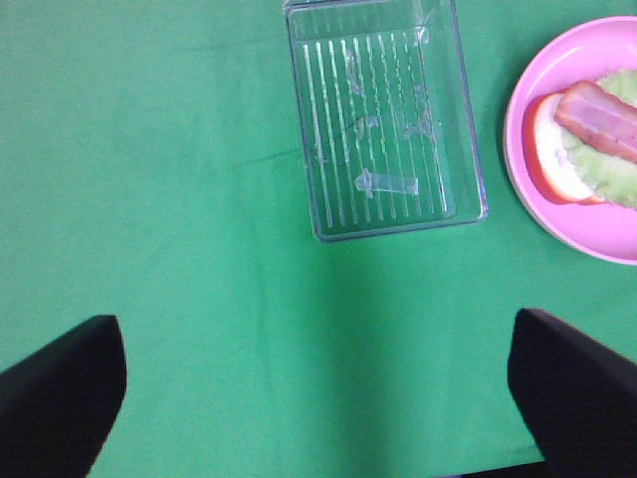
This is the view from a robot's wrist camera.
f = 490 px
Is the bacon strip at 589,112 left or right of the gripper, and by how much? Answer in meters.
About 0.226 m to the right, I think.
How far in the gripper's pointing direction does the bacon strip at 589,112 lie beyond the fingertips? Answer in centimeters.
30.1 cm ahead.
